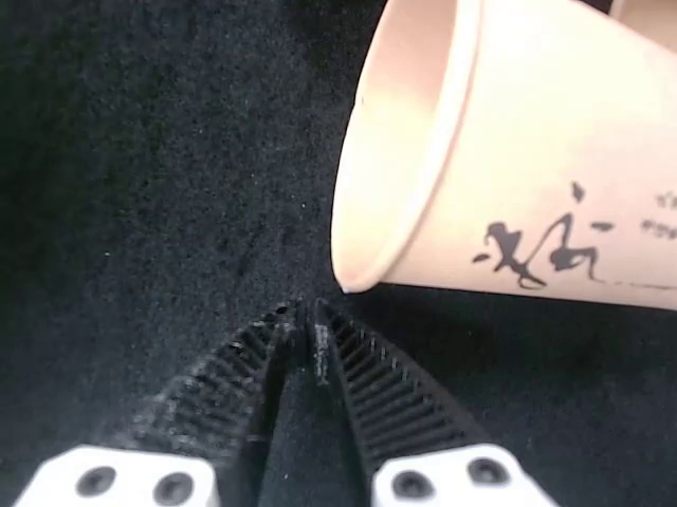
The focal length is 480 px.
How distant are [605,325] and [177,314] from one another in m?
0.128

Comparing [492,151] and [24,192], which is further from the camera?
[24,192]

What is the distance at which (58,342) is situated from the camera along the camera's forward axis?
0.134 m

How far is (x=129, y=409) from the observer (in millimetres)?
134

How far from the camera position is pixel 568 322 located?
0.480ft

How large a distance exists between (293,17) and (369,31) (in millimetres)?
24

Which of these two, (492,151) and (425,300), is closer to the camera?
(492,151)

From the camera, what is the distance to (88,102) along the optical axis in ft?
0.466

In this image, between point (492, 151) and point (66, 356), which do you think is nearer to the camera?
point (492, 151)

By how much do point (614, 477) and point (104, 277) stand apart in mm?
161

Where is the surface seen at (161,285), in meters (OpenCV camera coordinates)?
(-0.054, 0.009, 0.138)

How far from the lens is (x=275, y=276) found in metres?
0.140

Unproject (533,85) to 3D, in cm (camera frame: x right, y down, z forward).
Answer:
(2.7, -2.5, 7.1)

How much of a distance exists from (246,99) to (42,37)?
0.064m

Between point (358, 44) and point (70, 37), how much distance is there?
87 millimetres

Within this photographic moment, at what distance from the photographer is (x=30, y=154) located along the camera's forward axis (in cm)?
13.9

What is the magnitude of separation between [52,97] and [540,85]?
0.137 m

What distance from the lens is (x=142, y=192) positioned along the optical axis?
0.140m

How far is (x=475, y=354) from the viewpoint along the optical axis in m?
0.143

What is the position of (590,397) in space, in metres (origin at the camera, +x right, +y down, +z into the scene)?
(0.073, 0.043, 0.144)

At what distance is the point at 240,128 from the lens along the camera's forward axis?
0.472 feet
